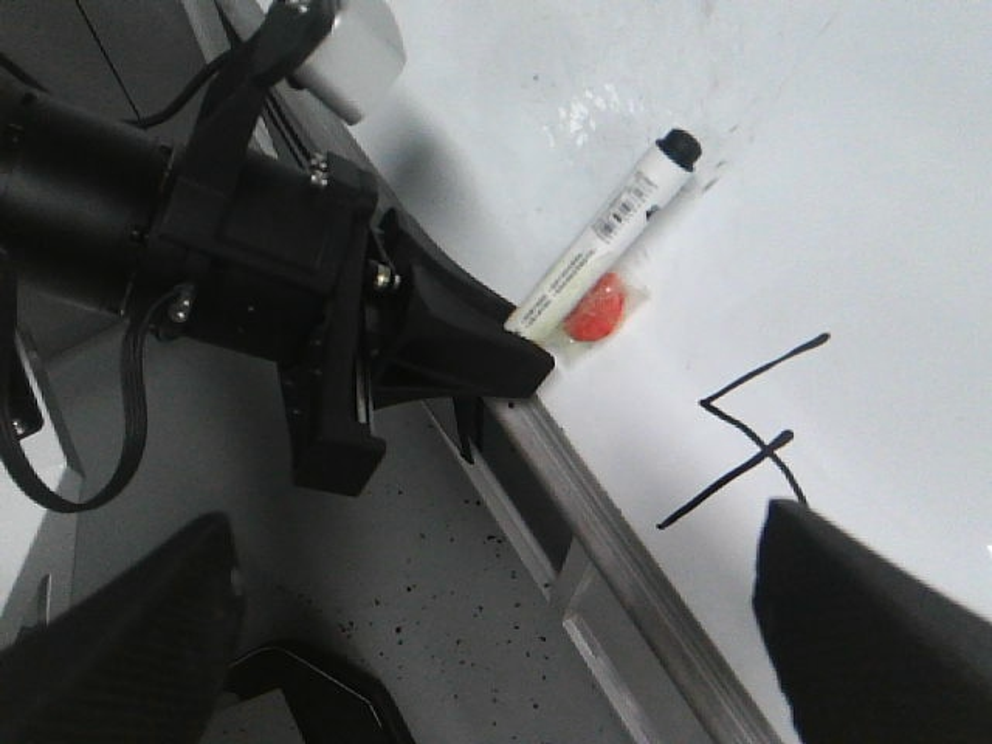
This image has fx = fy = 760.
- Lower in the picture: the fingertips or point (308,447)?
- The fingertips.
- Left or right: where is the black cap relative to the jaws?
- Right.
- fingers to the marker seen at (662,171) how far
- 6.8 in.
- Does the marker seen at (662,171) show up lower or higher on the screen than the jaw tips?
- Higher.
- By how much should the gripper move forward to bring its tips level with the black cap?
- 6.3 in.
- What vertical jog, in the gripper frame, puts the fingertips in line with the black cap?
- 1.9 in up.
